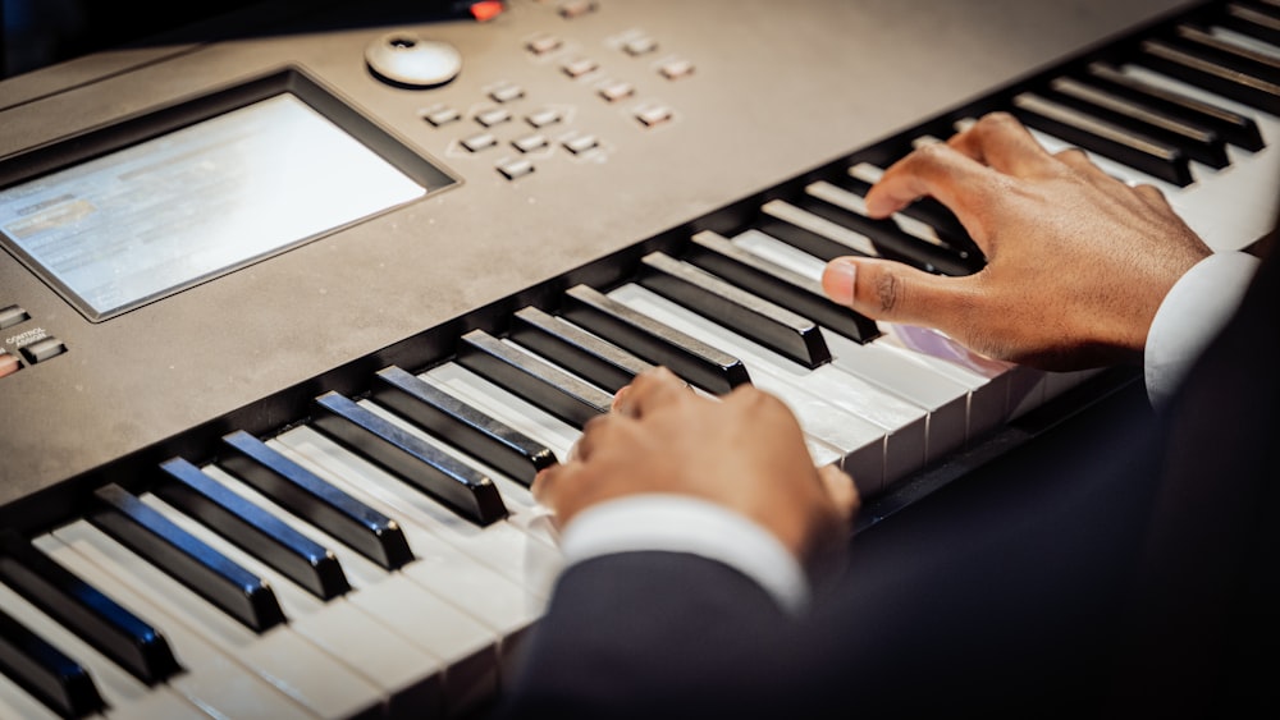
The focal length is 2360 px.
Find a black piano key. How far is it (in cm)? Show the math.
Pixel: (410, 459)
Opposite edges: (315, 400), (504, 516)
Apparent size = sqrt((504 - 315)^2 + (516 - 400)^2) = 222 px
Actual size ≈ 8.5 cm
Depth = focal length * actual size / apparent size = 2360 * 8.5 / 222 = 90.4 cm
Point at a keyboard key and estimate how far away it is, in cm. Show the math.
Pixel: (186, 558)
Opposite edges: (94, 494), (280, 622)
Apparent size = sqrt((280 - 94)^2 + (622 - 494)^2) = 226 px
Actual size ≈ 8.2 cm
Depth = focal length * actual size / apparent size = 2360 * 8.2 / 226 = 85.6 cm
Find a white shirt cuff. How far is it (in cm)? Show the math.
Pixel: (689, 537)
Opposite edges: (576, 517), (799, 565)
Apparent size = sqrt((799 - 576)^2 + (565 - 517)^2) = 228 px
Actual size ≈ 7.8 cm
Depth = focal length * actual size / apparent size = 2360 * 7.8 / 228 = 80.7 cm
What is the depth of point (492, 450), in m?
0.913
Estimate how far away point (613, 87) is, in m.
1.109
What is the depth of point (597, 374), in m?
0.962
